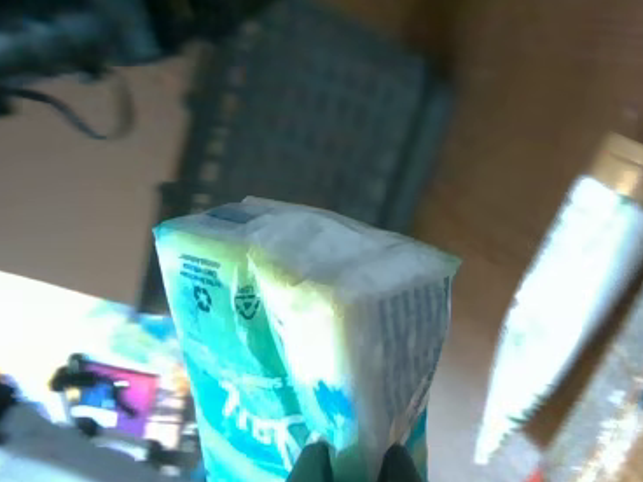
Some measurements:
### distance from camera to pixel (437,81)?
Roughly 665 millimeters.

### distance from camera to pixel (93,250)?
Roughly 1055 millimeters.

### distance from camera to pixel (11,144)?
Roughly 997 millimeters.

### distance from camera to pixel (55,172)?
Roughly 1019 millimeters.

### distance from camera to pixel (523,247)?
Roughly 436 millimeters.

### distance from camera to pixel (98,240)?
Roughly 1051 millimeters.

